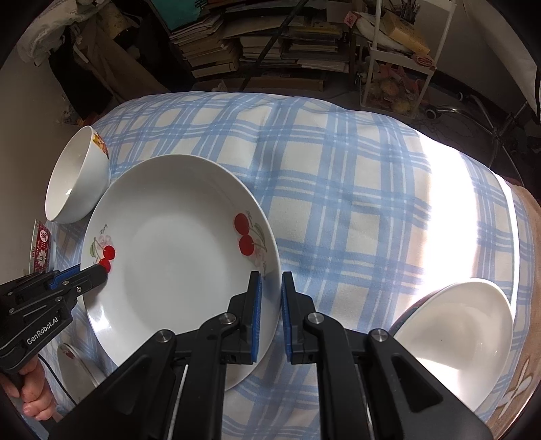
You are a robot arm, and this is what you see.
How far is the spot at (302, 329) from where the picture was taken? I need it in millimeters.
Around 75 millimeters

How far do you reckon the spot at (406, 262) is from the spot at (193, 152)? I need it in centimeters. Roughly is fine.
Around 20 centimeters

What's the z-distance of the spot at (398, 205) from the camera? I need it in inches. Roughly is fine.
Around 5 inches

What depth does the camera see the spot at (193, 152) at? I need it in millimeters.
Around 176 millimeters

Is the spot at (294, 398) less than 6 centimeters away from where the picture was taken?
Nope

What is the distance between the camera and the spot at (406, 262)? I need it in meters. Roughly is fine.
Around 0.12 meters

